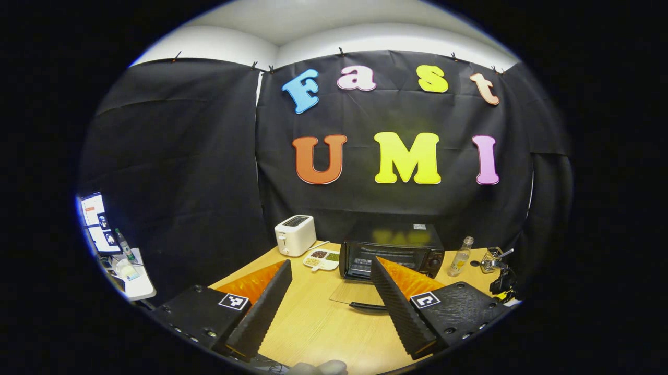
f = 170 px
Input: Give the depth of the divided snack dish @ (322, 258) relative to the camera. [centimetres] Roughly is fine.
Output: From the viewpoint of this photo, the divided snack dish @ (322, 258) is 63 centimetres away.
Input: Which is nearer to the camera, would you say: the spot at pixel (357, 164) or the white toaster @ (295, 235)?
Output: The spot at pixel (357, 164) and the white toaster @ (295, 235) differ in depth, and the closer of them is the white toaster @ (295, 235).
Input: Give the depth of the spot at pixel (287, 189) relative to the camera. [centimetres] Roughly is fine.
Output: The spot at pixel (287, 189) has a depth from the camera of 89 centimetres.
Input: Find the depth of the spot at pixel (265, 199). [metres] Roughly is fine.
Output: The estimated depth of the spot at pixel (265, 199) from the camera is 0.93 metres.
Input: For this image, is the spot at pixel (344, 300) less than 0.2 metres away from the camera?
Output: no
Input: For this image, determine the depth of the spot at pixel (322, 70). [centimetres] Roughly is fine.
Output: Looking through the camera, the spot at pixel (322, 70) is about 76 centimetres away.
